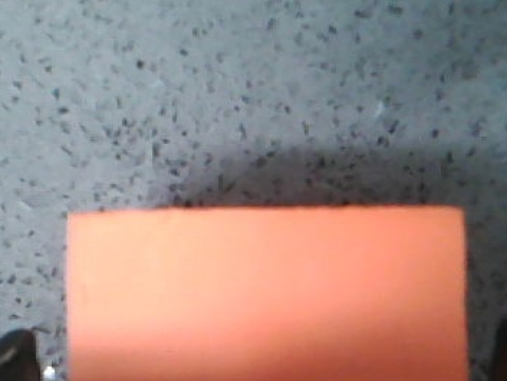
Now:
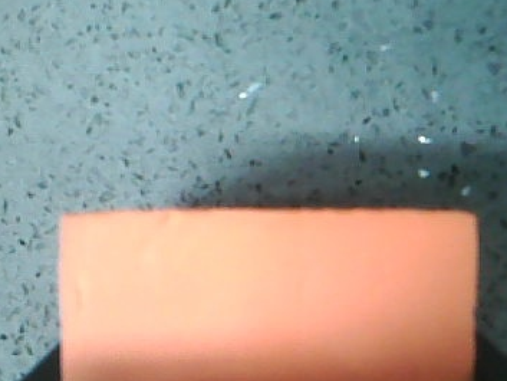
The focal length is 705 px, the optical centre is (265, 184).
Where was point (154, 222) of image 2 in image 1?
moved
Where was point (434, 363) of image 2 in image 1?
moved
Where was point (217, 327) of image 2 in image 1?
moved
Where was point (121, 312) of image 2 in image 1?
moved
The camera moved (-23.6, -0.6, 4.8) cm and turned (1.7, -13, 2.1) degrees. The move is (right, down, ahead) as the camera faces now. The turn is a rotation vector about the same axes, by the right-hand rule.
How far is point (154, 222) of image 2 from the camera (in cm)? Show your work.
Same point in image 1: it moved, so can't triangulate
Depth ≈ 10.0 cm
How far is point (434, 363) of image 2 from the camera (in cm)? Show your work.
Same point in image 1: it moved, so can't triangulate
Depth ≈ 9.7 cm
